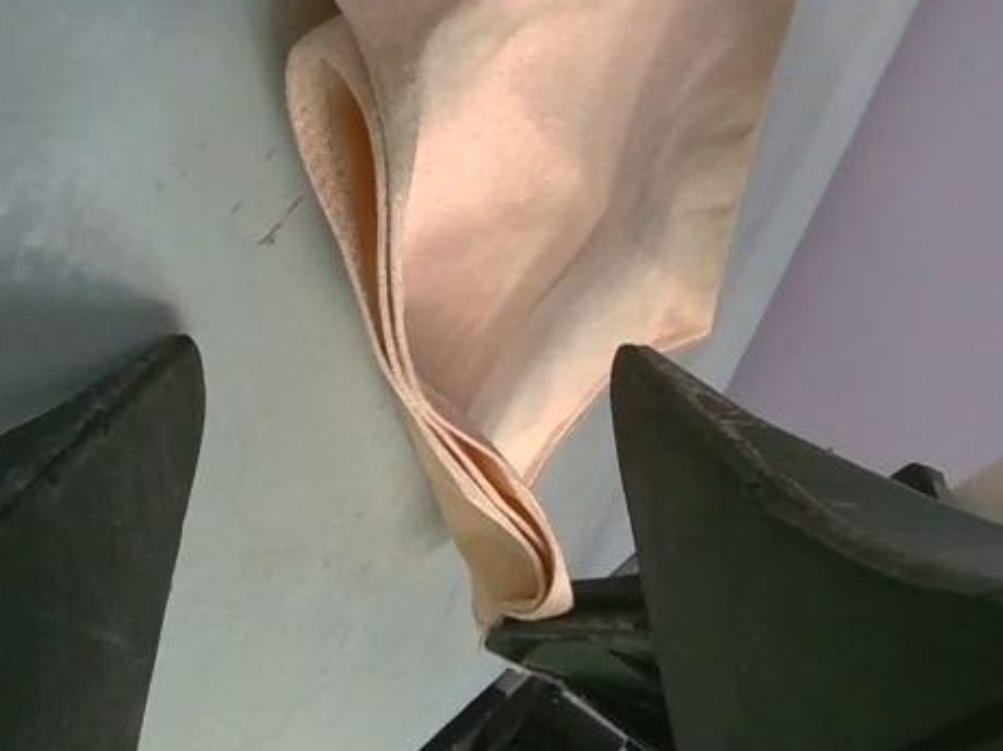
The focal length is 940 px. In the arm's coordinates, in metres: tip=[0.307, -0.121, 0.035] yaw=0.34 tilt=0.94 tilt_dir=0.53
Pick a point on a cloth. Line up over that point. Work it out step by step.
Cloth: pixel (526, 87)
Spot straight below the gripper: (261, 289)
Error right in the picture ≈ 0.068 m
Error up in the picture ≈ 0.010 m
Picture right, in the arm's axes = (cos(yaw), sin(yaw)) = (cos(0.34), sin(0.34)) = (0.943, 0.333)
Picture up, in the arm's axes = (-sin(yaw), cos(yaw)) = (-0.333, 0.943)
Move = error right * picture right + error up * picture up = 0.068 * (0.943, 0.333) + 0.010 * (-0.333, 0.943) = (0.061, 0.032) m
New position = tip + move = (0.307, -0.121) + (0.061, 0.032) = (0.368, -0.089) m
Length of the move = sqrt(0.061^2 + 0.032^2) = 0.069 m
Lined up before moving (within 0.02 m)? 0.069 >= 0.02, so no
